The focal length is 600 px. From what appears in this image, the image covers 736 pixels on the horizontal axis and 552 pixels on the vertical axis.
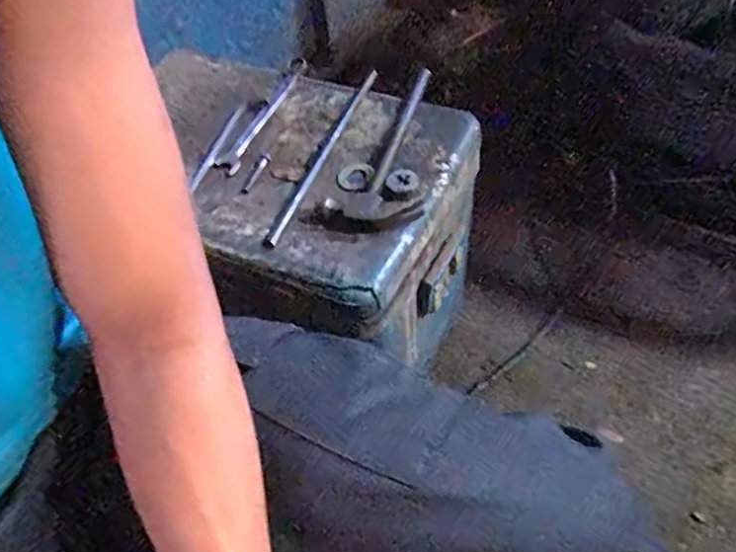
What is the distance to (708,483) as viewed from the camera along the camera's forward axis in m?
0.826

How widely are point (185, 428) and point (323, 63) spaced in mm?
634

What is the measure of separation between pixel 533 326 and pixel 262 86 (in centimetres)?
57.4

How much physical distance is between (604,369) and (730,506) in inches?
9.31

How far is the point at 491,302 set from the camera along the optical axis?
1.039m

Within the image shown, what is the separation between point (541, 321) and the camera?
1.001 metres

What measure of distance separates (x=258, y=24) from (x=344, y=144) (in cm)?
28.5

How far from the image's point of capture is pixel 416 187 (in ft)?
2.137

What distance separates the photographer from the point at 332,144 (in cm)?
72.2

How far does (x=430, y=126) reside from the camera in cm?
72.1

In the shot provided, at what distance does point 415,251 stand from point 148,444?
37.1cm

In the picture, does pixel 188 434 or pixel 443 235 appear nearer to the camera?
pixel 188 434

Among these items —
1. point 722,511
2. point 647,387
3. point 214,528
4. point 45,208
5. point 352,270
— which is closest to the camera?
point 45,208

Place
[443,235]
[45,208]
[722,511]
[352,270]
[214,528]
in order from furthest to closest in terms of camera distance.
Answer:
[722,511], [443,235], [352,270], [214,528], [45,208]

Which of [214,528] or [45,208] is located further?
[214,528]

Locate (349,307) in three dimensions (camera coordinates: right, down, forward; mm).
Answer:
(-18, 31, 589)

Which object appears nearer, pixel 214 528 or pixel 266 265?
pixel 214 528

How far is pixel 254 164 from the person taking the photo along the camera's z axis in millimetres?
723

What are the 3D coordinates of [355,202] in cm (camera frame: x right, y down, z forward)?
(-1.4, -7.9, 64.3)

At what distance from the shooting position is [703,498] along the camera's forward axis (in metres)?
0.816

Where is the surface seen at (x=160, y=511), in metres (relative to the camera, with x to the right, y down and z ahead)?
(-0.113, 0.128, 0.328)

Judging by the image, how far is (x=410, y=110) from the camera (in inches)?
28.94

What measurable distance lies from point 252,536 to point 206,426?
0.068m
